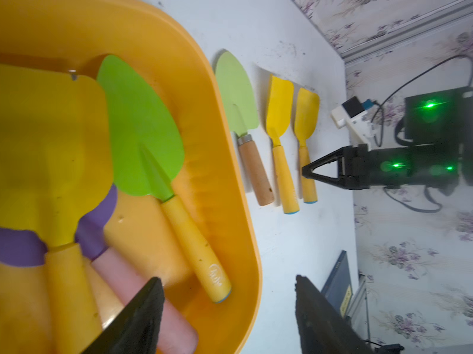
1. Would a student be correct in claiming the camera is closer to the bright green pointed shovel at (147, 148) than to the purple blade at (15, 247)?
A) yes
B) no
B)
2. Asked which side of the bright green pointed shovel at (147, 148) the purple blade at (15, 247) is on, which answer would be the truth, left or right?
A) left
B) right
A)
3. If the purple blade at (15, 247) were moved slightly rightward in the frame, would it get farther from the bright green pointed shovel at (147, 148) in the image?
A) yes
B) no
B)
